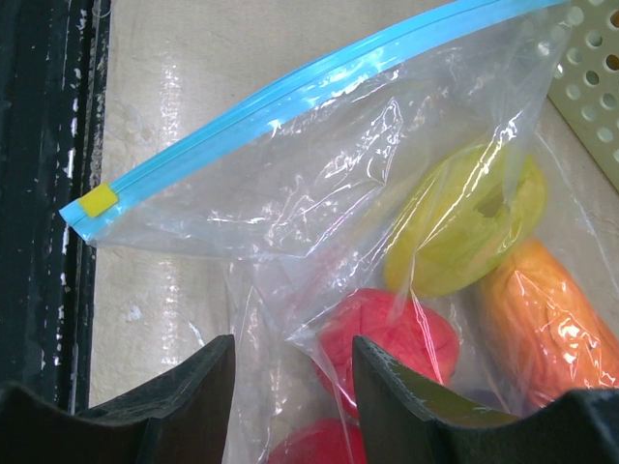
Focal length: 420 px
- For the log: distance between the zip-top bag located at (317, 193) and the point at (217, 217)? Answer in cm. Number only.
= 6.1
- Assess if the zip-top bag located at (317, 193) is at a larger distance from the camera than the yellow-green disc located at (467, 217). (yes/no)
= Yes.
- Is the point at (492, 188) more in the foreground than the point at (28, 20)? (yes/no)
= Yes.
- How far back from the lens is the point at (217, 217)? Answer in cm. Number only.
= 24.8
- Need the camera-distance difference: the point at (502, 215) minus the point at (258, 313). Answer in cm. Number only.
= -4.2
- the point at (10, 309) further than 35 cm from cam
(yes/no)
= No.
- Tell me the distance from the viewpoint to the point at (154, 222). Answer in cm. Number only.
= 24.6
